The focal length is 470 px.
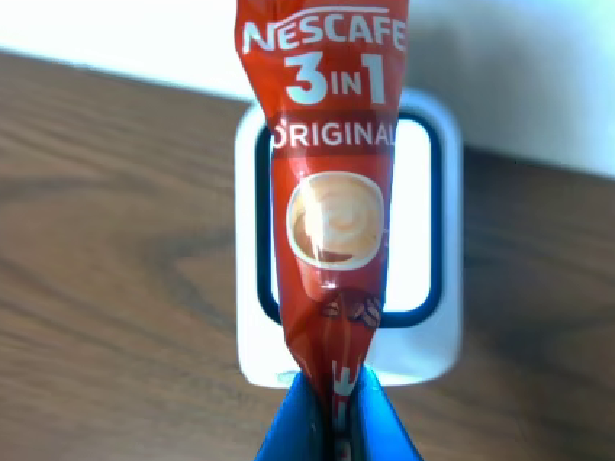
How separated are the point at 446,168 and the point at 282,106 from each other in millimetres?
115

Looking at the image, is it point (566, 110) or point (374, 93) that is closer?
point (374, 93)

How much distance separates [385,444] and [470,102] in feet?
0.83

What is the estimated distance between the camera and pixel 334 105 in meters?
0.08

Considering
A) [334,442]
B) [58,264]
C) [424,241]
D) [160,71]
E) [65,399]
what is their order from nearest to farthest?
[334,442], [424,241], [65,399], [58,264], [160,71]

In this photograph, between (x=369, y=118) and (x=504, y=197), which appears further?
(x=504, y=197)

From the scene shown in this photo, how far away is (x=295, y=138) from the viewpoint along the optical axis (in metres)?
0.08

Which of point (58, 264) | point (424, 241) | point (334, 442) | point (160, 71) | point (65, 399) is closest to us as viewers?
point (334, 442)

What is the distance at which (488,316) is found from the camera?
0.25 meters

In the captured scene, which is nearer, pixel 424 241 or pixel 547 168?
pixel 424 241

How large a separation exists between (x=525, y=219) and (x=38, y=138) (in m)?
0.29

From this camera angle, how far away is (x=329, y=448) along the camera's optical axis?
0.07 meters

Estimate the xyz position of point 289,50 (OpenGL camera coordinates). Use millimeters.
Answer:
(-3, 32, -83)

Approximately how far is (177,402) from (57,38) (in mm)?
231

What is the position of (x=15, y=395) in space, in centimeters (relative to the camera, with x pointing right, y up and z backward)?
(-14.6, -8.2, -23.8)

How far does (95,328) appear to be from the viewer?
24.8cm

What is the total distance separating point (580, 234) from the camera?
263 mm

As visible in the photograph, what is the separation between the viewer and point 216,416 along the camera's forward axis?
234 millimetres

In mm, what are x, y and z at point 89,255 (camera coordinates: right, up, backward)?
(-119, -14, -260)

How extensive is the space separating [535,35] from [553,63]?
0.061 ft

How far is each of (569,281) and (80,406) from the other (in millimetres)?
266

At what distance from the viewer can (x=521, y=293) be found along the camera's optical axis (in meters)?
0.25

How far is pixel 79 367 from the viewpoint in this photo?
0.794ft
